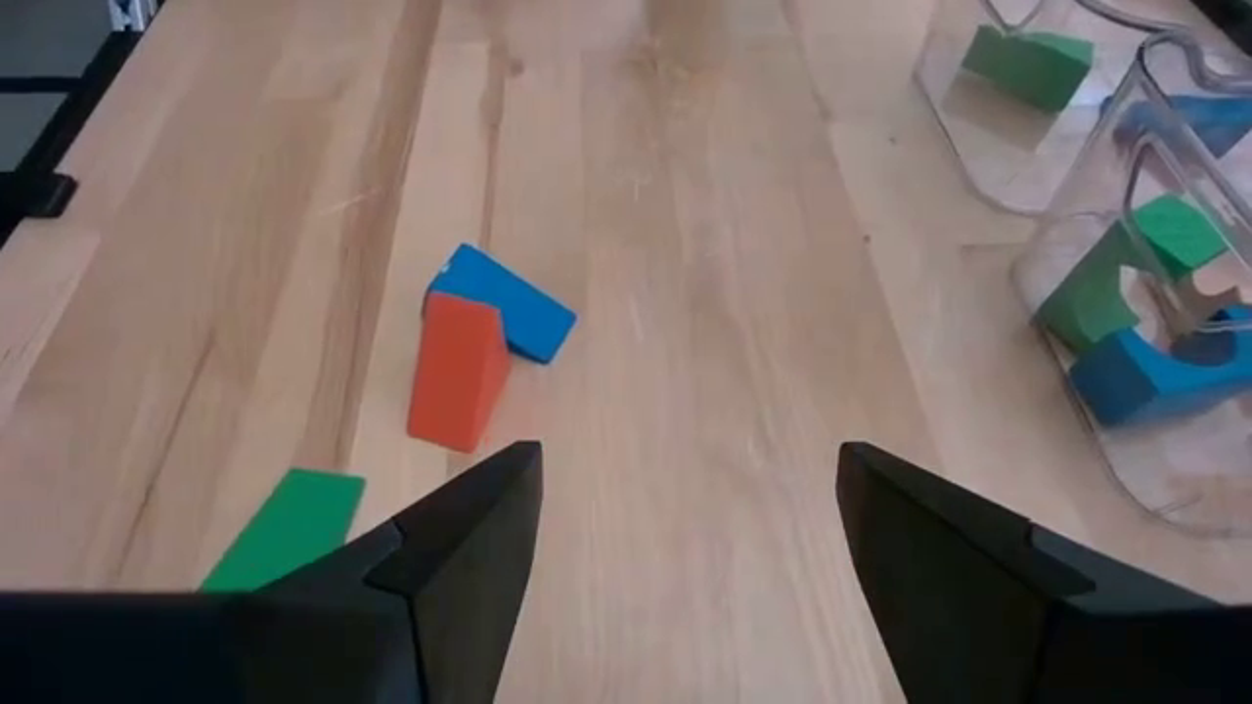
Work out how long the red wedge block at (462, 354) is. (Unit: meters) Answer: Roughly 0.057 m at its longest.
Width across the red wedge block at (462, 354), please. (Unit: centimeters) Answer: About 3.4 cm.
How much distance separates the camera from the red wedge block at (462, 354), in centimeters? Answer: Estimated at 24.1 cm.
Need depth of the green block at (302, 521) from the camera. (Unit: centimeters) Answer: I'd say 22.4 cm.
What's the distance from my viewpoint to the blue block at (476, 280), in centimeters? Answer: 26.5 cm, roughly.
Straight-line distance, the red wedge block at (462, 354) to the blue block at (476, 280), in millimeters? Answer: ~39 mm
